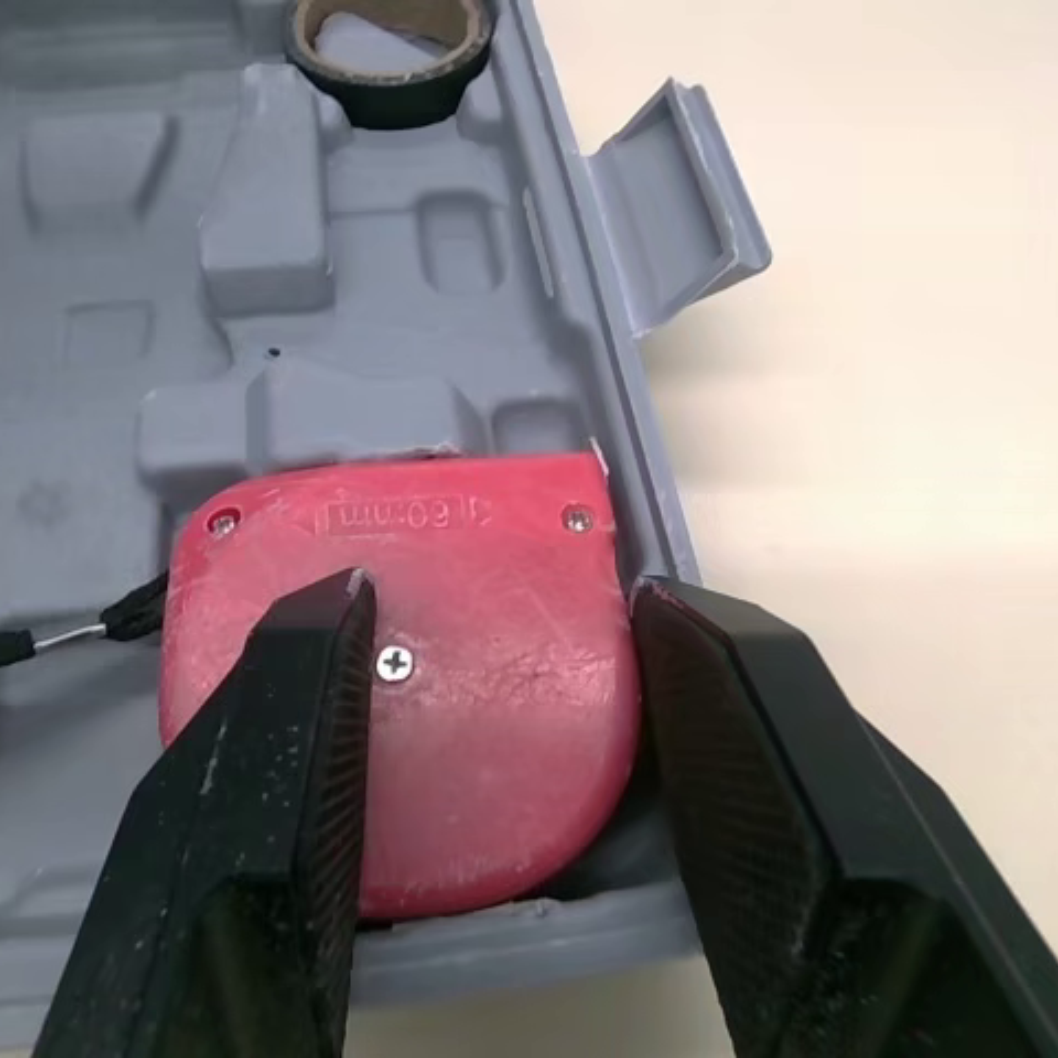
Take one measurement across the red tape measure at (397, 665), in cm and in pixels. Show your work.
Physical span ~ 5.5 cm
Opposite edges: (389, 460), (407, 916)
Span in the image = sqrt((407 - 389)**2 + (916 - 460)**2) = 456 px
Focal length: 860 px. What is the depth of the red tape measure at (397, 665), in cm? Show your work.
Depth = focal length * physical span / span in the image = 860 * 5.5 / 456 = 10.4 cm
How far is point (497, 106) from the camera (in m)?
0.158
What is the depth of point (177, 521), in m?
0.124
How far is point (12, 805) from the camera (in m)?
0.104
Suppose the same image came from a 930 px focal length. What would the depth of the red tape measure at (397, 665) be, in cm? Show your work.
Depth = focal length * physical span / span in the image = 930 * 5.5 / 456 = 11.2 cm
